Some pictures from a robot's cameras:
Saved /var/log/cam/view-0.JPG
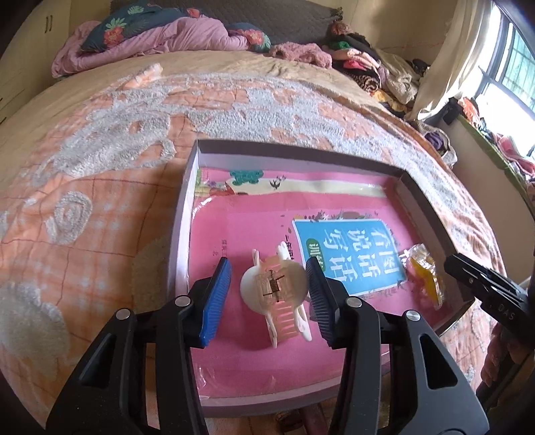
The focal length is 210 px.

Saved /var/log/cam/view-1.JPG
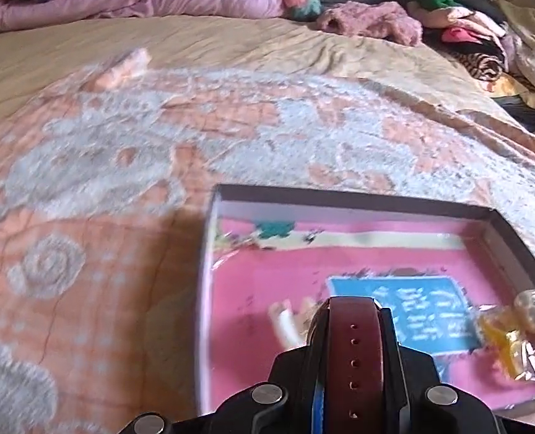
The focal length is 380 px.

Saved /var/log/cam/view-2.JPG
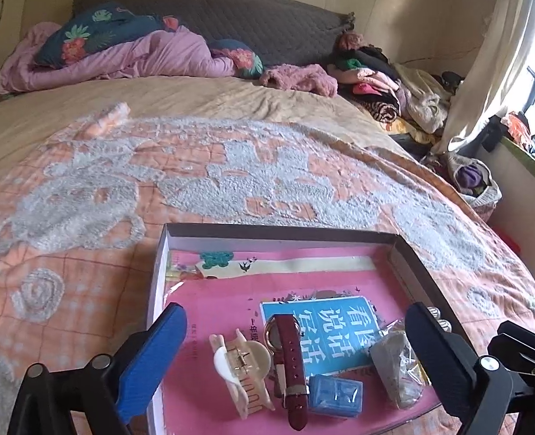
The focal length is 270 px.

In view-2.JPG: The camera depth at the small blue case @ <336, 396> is 6.6 inches.
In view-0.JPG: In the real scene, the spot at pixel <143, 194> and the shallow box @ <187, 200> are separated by 2.3 inches, point to point.
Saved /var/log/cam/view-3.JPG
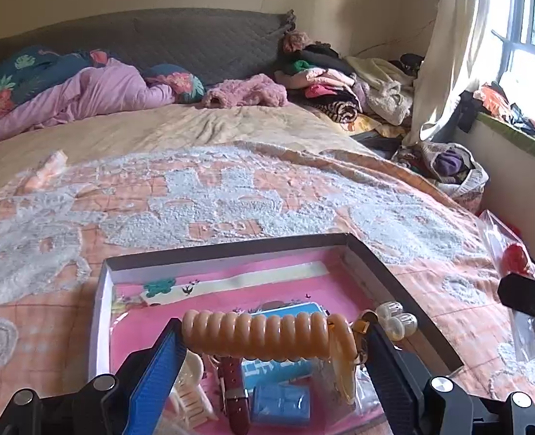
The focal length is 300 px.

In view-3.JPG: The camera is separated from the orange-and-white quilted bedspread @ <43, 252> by 13.2 inches.
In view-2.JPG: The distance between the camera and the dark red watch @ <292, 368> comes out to 6.6 inches.
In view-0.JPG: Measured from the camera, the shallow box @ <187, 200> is 6.4 inches away.
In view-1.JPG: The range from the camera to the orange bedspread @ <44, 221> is 12.2 inches.
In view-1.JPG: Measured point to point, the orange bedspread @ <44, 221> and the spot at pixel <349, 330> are 12.4 inches apart.
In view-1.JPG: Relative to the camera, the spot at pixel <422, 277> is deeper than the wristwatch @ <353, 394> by 9.3 inches.
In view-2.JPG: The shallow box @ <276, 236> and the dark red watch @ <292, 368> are 6.5 inches apart.
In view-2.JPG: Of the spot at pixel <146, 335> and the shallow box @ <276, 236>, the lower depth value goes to the spot at pixel <146, 335>.
